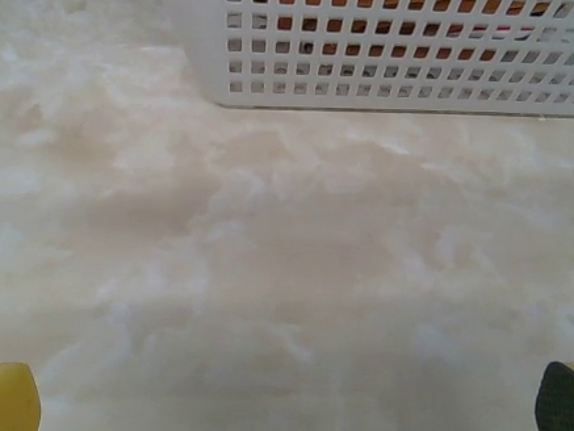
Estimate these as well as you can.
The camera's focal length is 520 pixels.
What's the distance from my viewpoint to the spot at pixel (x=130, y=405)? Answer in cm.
16.8 centimetres
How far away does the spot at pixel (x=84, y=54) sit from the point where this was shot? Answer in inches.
11.6 inches
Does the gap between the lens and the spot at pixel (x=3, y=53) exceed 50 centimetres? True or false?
False
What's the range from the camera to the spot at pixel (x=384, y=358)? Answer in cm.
18.5 centimetres
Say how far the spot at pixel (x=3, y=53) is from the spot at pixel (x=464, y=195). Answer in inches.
10.4 inches
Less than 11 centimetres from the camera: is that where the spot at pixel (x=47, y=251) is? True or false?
False
